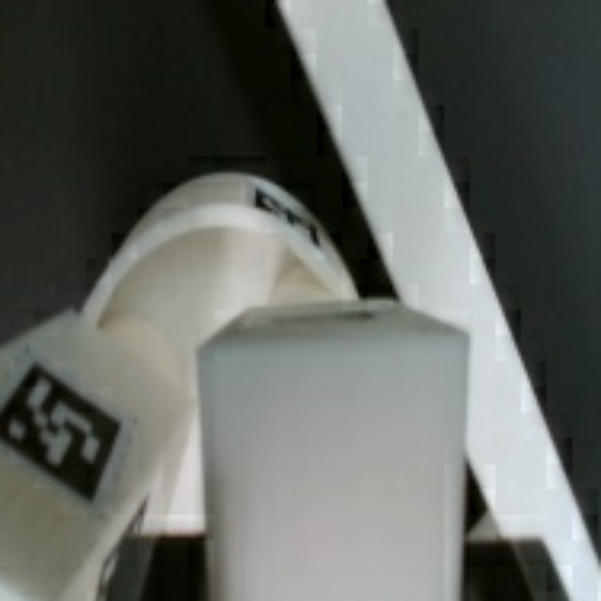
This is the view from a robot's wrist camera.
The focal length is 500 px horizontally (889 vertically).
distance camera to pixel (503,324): 138 millimetres.
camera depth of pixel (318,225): 159 millimetres.
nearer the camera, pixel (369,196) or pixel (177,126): Pixel (369,196).
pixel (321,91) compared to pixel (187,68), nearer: Pixel (321,91).
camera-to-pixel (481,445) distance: 143 millimetres.
